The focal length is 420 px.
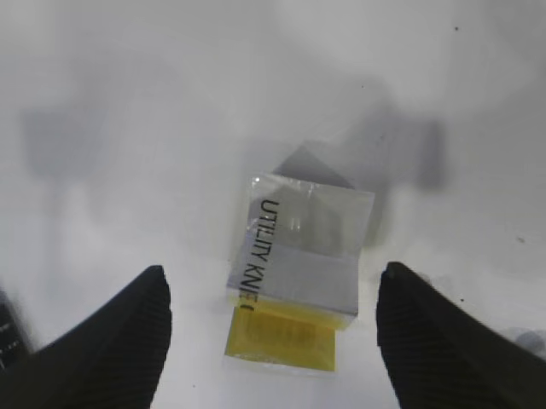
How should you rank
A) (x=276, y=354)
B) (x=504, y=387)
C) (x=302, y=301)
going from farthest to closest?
(x=276, y=354) → (x=302, y=301) → (x=504, y=387)

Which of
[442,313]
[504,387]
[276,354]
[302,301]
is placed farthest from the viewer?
[276,354]

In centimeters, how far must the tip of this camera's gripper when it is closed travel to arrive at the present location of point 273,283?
0.5

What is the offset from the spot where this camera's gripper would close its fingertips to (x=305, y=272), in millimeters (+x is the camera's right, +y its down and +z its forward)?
(11, 0, 7)

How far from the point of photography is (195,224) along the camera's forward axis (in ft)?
0.526

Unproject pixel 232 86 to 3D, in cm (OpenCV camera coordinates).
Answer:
(-1.6, -3.8, 15.5)

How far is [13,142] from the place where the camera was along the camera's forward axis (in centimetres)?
16.2

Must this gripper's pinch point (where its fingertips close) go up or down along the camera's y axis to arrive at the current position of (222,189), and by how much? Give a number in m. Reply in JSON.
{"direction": "up", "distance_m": 0.025}

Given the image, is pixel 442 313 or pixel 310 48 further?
pixel 310 48

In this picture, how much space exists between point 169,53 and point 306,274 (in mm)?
95

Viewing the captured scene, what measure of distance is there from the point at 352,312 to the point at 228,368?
0.226 ft

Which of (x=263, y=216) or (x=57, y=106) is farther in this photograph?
(x=57, y=106)

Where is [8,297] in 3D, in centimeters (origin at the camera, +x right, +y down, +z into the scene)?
(-10.6, 4.3, 16.8)

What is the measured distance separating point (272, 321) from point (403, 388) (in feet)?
0.192

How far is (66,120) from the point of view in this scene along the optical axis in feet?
0.525

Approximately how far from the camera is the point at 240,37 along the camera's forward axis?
15.3 cm

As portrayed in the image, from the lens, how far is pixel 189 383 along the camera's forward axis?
0.166m

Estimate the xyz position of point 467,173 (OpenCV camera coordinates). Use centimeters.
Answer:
(6.9, -0.6, 15.2)

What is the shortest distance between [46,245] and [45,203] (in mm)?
17

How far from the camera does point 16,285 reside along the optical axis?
0.167m

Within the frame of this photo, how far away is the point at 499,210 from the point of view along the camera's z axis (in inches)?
6.01

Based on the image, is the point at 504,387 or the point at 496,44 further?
the point at 496,44

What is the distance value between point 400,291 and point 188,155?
9.3cm

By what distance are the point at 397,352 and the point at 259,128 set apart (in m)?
0.089

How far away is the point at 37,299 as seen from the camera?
0.167 meters

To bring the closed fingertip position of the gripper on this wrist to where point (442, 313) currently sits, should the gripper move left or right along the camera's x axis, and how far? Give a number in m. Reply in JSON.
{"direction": "right", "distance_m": 0.036}

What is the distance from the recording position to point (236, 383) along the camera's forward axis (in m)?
0.165
